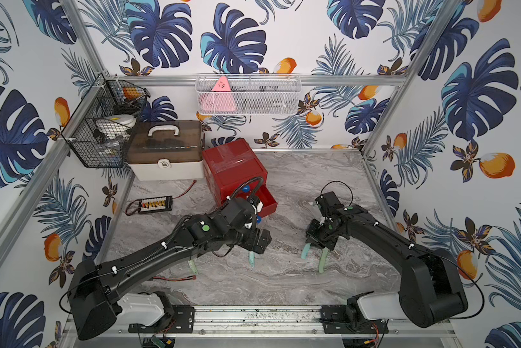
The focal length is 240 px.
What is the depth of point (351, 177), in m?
1.139
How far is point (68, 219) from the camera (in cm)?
77.0
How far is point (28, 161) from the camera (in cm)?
62.1
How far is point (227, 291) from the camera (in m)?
0.821
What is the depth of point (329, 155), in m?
1.226
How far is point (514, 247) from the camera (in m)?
0.577
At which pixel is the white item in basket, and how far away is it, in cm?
(118, 127), 81.7 cm
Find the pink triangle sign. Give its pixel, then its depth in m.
(222, 86), 0.901 m
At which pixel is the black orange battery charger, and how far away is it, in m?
(155, 204), 1.013 m
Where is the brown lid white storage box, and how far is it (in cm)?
(165, 150), 102.1 cm
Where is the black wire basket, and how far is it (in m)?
(100, 134), 0.845 m
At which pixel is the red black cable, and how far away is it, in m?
(193, 277), 0.847 m
